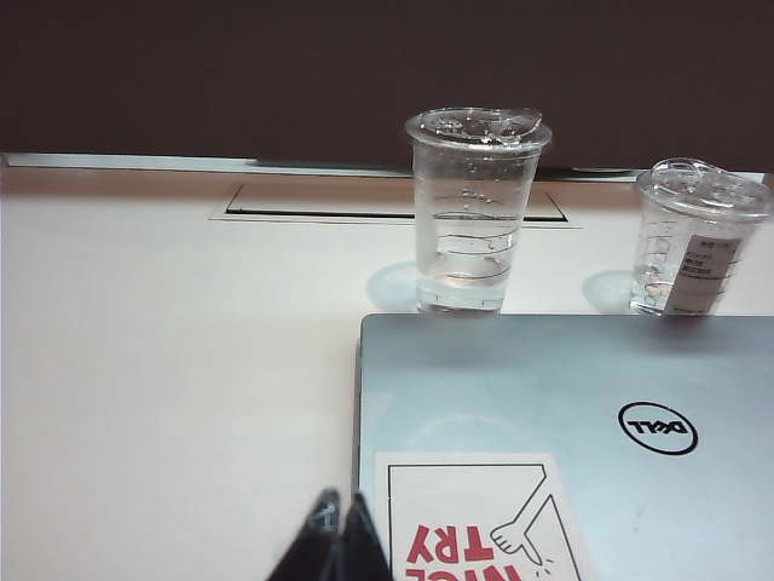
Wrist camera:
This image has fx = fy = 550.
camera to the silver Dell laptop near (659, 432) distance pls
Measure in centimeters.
Approx. 30 cm.
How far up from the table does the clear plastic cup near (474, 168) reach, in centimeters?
Approx. 15 cm.
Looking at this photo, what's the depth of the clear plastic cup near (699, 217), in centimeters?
Approx. 36 cm.
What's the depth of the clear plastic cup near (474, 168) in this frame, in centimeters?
Approx. 33 cm.
